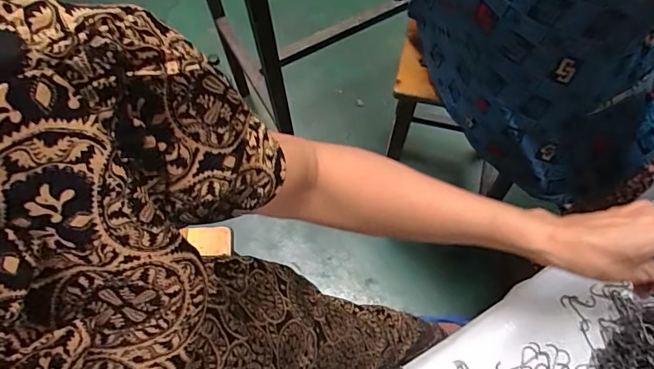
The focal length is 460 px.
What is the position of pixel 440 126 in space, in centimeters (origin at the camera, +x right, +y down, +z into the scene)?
(33.2, -16.8, 132.7)

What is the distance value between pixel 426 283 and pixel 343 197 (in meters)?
0.960

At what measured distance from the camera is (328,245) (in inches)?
51.43

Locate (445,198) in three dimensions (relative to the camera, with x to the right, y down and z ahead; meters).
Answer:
(0.096, 0.012, 0.367)

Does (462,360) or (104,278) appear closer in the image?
(104,278)

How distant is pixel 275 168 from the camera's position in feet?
1.044

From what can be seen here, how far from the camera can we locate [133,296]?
242mm

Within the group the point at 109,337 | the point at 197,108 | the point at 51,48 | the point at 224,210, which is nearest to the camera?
the point at 51,48

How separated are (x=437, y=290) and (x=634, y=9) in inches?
37.29

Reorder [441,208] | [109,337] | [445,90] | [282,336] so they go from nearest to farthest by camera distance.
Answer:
[109,337], [441,208], [282,336], [445,90]

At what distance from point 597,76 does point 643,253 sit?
10.84 inches

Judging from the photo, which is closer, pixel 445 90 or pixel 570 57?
pixel 570 57

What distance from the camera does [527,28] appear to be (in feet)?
1.539

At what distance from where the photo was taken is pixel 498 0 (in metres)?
0.477

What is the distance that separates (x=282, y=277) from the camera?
1.977 feet

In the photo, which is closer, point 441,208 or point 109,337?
point 109,337

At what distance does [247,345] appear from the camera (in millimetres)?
467

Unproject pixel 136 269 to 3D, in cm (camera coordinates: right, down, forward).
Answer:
(-9.3, 4.2, 23.0)

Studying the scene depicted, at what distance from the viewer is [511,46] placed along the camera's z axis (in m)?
0.502

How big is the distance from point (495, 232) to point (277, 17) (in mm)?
1461

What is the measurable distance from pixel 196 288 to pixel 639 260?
1.028 feet

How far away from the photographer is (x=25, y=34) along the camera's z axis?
0.174 meters

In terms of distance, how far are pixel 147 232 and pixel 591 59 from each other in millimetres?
493
